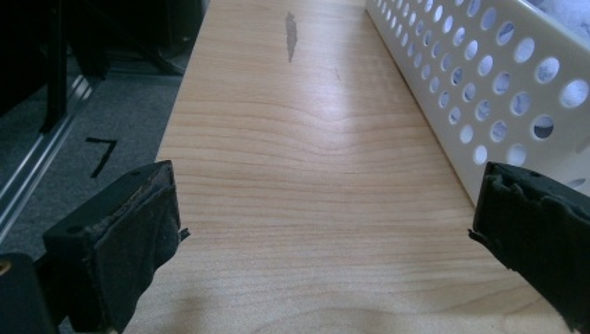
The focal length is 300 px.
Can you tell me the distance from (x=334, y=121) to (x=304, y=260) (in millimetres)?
93

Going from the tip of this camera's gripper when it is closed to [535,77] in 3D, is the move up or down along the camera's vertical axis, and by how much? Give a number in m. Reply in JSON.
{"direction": "up", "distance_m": 0.042}

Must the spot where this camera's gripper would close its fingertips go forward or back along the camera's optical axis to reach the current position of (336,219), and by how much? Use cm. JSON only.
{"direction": "forward", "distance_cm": 2.5}

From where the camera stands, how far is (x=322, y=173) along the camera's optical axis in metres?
0.156

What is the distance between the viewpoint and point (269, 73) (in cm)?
21.2

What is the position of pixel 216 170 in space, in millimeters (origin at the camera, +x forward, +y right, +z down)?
(148, -38, 2)

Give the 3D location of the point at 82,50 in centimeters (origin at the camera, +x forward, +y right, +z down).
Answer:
(110.8, -78.6, -43.1)

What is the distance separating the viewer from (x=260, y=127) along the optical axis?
0.566ft

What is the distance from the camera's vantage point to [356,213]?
142 millimetres

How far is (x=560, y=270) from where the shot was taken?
0.216 ft

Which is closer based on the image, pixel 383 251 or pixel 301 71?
pixel 383 251

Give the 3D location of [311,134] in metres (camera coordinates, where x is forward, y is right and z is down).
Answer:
(0.175, 0.009, -0.019)

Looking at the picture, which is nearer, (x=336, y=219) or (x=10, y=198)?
(x=336, y=219)

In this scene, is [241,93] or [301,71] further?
[301,71]

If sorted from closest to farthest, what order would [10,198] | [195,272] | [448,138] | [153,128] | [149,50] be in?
[195,272], [448,138], [10,198], [153,128], [149,50]

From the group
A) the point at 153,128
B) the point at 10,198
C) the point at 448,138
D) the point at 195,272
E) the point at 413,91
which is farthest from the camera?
the point at 153,128

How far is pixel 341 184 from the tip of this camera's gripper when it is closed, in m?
0.041

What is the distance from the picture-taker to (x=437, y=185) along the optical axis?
0.160m

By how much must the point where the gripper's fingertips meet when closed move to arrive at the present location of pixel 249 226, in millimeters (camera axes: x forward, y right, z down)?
(16, -29, 18)

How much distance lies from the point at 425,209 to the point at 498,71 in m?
0.071

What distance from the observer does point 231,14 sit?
26.6 cm

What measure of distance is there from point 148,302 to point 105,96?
4.151 feet

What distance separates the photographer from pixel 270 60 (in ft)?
0.730

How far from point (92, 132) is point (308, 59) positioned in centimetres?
103.4

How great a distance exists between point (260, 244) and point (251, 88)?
0.363 feet

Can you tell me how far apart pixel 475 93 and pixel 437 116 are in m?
0.033

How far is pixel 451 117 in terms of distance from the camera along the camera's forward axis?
0.563ft
